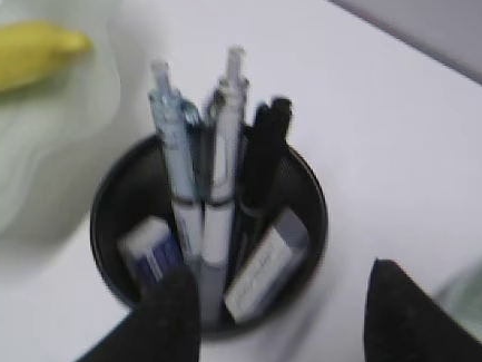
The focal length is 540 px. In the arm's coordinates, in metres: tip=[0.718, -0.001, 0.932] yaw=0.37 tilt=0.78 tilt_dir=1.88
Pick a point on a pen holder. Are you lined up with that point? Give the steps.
Pen holder: pixel (135, 191)
Where the gripper would land if lowered vertically: (260, 354)
Offset right in the picture: about -0.050 m
Offset up in the picture: about 0.051 m
Picture right, in the arm's axes = (cos(yaw), sin(yaw)) = (cos(0.37), sin(0.37)) = (0.932, 0.362)
Picture up, in the arm's axes = (-sin(yaw), cos(yaw)) = (-0.362, 0.932)
Move = offset right * picture right + offset up * picture up = -0.050 * (0.932, 0.362) + 0.051 * (-0.362, 0.932) = (-0.065, 0.029) m
Goal = tip + move = (0.718, -0.001) + (-0.065, 0.029) = (0.653, 0.028) m
Distance to move = sqrt((-0.065)^2 + 0.029^2) = 0.071 m
Lined up (within 0.02 m)? 0.071 >= 0.02, so no
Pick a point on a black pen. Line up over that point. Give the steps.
Black pen: pixel (263, 156)
Where the gripper would land if lowered vertically: (260, 354)
Offset right in the picture: about -0.003 m
Offset up in the picture: about 0.063 m
Picture right, in the arm's axes = (cos(yaw), sin(yaw)) = (cos(0.37), sin(0.37)) = (0.932, 0.362)
Picture up, in the arm's axes = (-sin(yaw), cos(yaw)) = (-0.362, 0.932)
Move = offset right * picture right + offset up * picture up = -0.003 * (0.932, 0.362) + 0.063 * (-0.362, 0.932) = (-0.026, 0.058) m
Goal = tip + move = (0.718, -0.001) + (-0.026, 0.058) = (0.692, 0.057) m
Distance to move = sqrt((-0.026)^2 + 0.058^2) = 0.064 m
Lined up before the move (within 0.02 m)? 0.064 >= 0.02, so no
